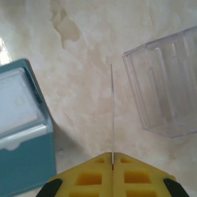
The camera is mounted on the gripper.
How far the fingers are from the holder near column 14, row 123? 6.2 inches
